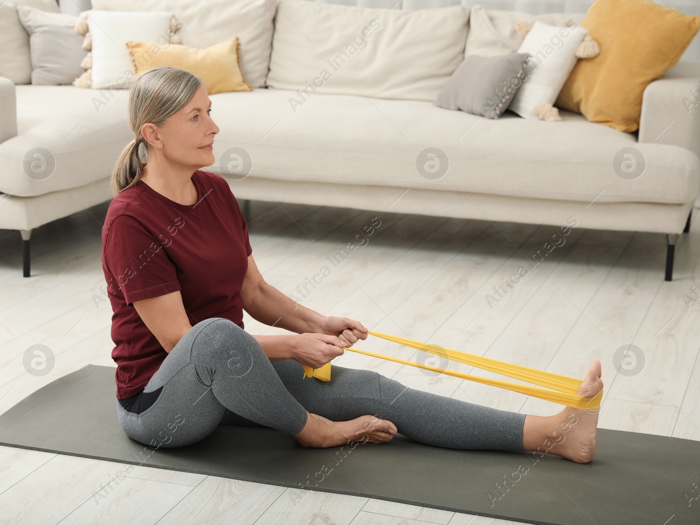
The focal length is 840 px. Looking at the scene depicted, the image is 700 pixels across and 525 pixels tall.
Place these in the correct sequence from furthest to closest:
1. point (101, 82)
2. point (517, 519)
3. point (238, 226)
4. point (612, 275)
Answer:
point (101, 82), point (612, 275), point (238, 226), point (517, 519)

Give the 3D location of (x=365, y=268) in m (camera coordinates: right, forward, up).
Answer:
(0.06, 3.19, -0.02)

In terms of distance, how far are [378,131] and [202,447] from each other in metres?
1.76

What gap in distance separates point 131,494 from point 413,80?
2.63m

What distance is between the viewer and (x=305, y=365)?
1.73 metres

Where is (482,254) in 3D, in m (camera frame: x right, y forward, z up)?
(0.53, 3.37, 0.03)

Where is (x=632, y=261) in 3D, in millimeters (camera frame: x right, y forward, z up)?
(1096, 3281, 4)

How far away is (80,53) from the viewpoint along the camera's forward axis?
13.1 ft

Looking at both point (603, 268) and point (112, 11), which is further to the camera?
point (112, 11)

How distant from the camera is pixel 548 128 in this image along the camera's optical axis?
10.4 feet

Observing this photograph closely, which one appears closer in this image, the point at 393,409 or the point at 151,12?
the point at 393,409

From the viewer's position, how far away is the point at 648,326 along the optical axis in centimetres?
262

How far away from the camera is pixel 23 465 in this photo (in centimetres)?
178

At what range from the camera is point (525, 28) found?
362cm

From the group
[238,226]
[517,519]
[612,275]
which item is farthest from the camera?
[612,275]

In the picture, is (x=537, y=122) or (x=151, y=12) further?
(x=151, y=12)

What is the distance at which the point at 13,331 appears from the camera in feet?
8.26

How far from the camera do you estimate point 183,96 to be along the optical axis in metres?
1.68

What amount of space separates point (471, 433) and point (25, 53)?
314 centimetres

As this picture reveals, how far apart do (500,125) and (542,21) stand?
74cm

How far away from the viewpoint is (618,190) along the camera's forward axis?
2.99 metres

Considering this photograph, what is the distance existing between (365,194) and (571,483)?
6.05ft

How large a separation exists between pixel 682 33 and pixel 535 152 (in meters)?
0.72
